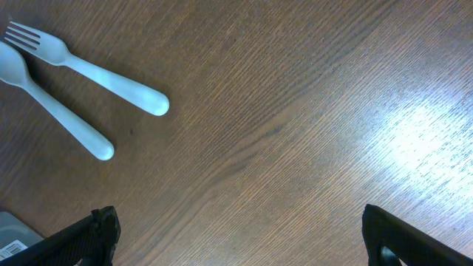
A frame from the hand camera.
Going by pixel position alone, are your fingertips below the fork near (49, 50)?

Yes.

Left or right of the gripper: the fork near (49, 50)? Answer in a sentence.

To center on the fork near (49, 50), the arm must translate left.

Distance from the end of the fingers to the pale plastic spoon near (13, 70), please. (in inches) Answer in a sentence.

Right now, the pale plastic spoon near (13, 70) is 10.5 in from the gripper tips.

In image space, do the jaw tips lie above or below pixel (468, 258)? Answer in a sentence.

The jaw tips appear above pixel (468, 258) in the shot.

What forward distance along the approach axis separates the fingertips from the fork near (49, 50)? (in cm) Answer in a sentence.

The forward distance from the fingertips along the approach axis to the fork near (49, 50) is 16.2 cm.

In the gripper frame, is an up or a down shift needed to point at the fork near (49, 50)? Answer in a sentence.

In the gripper's frame, pointing straight at the fork near (49, 50) requires the gripper to move up.

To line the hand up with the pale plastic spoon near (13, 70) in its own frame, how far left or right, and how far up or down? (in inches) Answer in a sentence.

The alignment correction needed for the pale plastic spoon near (13, 70) in the tool frame is 8.4 in to the left and 1.2 in up.

